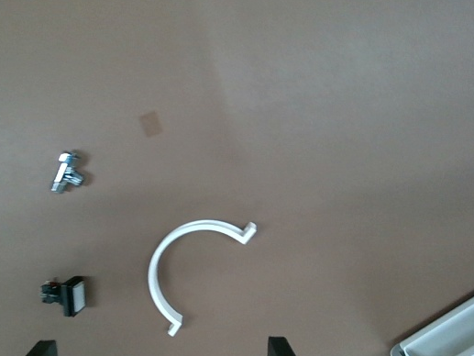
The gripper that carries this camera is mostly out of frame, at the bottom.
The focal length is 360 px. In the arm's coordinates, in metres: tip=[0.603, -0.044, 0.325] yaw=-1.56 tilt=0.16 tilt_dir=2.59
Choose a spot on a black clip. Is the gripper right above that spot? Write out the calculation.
Black clip: pixel (65, 295)
Going straight down, the gripper lands at: (200, 202)
Gap right in the picture ~ -0.189 m
Gap up in the picture ~ -0.127 m
Picture right, in the arm's axes = (cos(yaw), sin(yaw)) = (cos(-1.56), sin(-1.56)) = (0.011, -1.000)
Picture up, in the arm's axes = (-sin(yaw), cos(yaw)) = (1.000, 0.011)
Move = gap right * picture right + gap up * picture up = -0.189 * (0.011, -1.000) + (-0.127) * (1.000, 0.011) = (-0.129, 0.188) m
Goal = tip + move = (0.603, -0.044) + (-0.129, 0.188) = (0.474, 0.144) m
Length of the move = sqrt((-0.129)**2 + 0.188**2) = 0.228 m
Lined up (within 0.02 m)? 0.228 >= 0.02, so no
